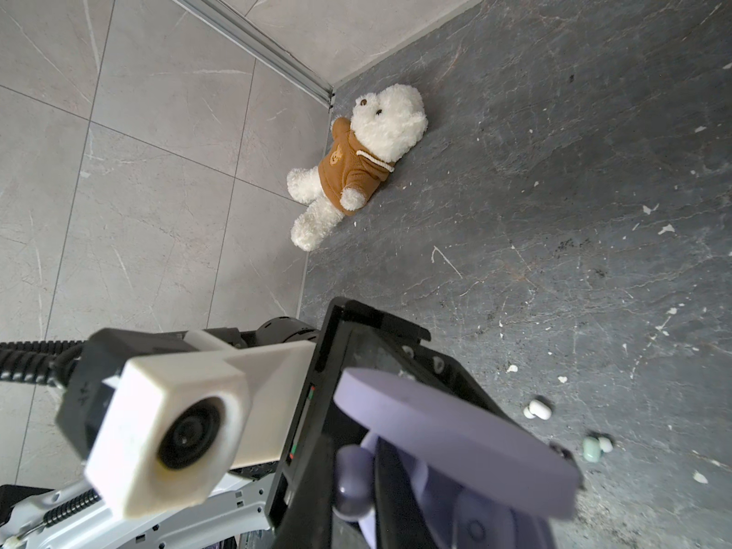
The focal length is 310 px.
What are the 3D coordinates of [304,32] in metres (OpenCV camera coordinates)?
(-0.133, -0.486, 0.658)

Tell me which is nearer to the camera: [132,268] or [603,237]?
[603,237]

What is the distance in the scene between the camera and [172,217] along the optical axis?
23.64 inches

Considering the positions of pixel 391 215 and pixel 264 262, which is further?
pixel 264 262

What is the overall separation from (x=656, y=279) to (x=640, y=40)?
9.56 inches

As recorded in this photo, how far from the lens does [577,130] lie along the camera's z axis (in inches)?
14.63

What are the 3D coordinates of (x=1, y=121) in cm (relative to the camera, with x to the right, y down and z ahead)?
(-54.4, -21.5, 43.8)

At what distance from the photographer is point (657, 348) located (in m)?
0.297

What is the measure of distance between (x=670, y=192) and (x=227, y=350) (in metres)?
0.408

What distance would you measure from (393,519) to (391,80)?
69.0 cm

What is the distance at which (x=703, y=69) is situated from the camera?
305 mm

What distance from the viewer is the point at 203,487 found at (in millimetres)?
85

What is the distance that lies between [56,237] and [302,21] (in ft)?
1.942

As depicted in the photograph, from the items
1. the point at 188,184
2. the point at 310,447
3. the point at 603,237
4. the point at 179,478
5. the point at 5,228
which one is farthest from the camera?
the point at 188,184

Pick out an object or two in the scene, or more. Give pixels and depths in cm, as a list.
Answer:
- lilac earbud (353, 476): 7.7 cm
- white teddy bear (357, 158): 52.0 cm

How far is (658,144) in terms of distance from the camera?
319mm

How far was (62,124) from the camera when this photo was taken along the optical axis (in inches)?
19.06

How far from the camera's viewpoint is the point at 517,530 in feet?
0.248
